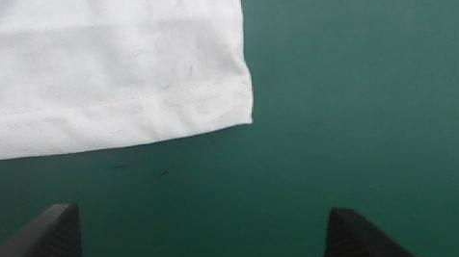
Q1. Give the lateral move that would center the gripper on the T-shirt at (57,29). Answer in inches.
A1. left 2.5

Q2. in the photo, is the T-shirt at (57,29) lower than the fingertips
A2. no

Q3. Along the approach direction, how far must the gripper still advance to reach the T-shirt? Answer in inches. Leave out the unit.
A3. 4.0

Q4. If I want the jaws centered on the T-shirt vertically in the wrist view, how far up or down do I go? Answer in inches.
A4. up 1.4

